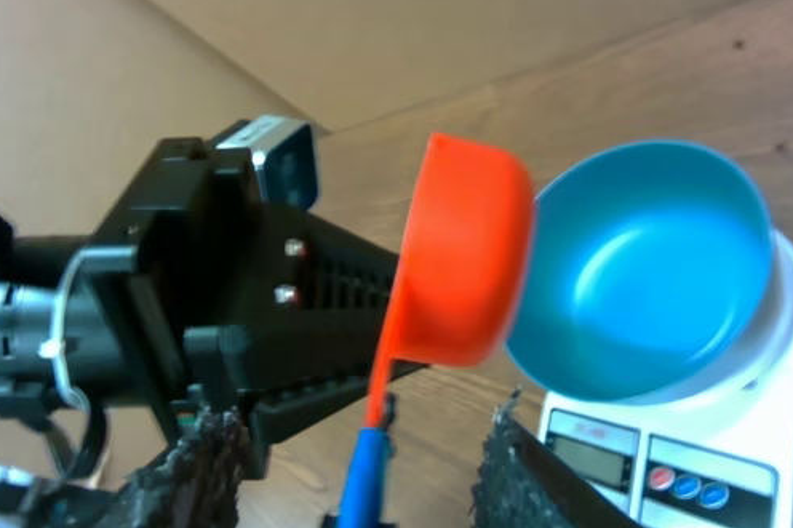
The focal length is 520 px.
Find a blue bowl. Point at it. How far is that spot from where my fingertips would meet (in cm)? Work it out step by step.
Where the fingertips would meet: at (368, 442), depth ≈ 9.5 cm
Blue bowl: at (649, 272), depth ≈ 35.1 cm
Ahead = object depth − fingertip depth = 35.1 − 9.5 = 25.6 cm
Right of the fingertips ≈ 19.1 cm
Down from the fingertips ≈ -2.1 cm
Total distance = √(ahead² + right² + down²) = √(25.6² + 19.1² + (-2.1)²) = 32.0 cm
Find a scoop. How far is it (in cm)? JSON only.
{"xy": [454, 300], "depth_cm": 11.2}
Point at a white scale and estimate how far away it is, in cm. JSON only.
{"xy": [691, 460], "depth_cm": 30.1}
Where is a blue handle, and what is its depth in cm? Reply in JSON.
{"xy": [368, 479], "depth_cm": 9.4}
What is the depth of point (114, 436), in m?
0.89
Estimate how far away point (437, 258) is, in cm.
11.1
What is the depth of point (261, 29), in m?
0.76
